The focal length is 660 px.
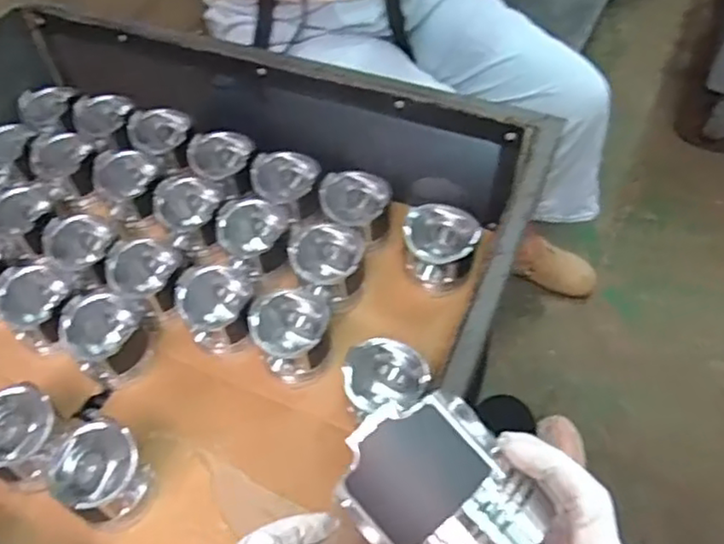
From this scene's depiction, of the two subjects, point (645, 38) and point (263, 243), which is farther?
point (645, 38)

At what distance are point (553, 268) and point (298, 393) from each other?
0.772 metres

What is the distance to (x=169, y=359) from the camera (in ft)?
2.488

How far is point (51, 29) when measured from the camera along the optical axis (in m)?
0.861

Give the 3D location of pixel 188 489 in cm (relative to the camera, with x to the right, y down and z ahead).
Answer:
(-17.9, 22.3, 67.2)

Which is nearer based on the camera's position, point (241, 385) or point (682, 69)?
point (241, 385)

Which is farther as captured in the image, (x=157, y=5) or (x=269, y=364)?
(x=157, y=5)

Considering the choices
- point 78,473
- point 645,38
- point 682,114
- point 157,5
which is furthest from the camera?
point 157,5

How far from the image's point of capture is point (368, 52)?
869mm

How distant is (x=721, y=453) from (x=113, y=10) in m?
2.274

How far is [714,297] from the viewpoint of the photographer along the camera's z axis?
1.317 m

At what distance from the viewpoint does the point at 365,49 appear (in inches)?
34.19

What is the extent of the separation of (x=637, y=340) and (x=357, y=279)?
2.629 ft

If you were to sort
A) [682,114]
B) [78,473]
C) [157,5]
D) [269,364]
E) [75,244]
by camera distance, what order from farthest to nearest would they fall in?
1. [157,5]
2. [682,114]
3. [75,244]
4. [269,364]
5. [78,473]

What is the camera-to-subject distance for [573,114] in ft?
3.334

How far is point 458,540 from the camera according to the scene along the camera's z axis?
30.7 cm

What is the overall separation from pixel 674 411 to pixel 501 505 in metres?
1.078

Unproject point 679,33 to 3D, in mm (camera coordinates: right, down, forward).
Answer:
(822, -618, 1749)

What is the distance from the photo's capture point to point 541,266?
1338 mm

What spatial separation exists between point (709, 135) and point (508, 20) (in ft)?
2.479

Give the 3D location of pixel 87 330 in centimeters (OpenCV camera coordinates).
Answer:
(-30.2, 6.5, 71.4)

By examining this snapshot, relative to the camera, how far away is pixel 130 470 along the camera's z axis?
1.990 feet

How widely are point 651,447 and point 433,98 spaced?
2.729ft
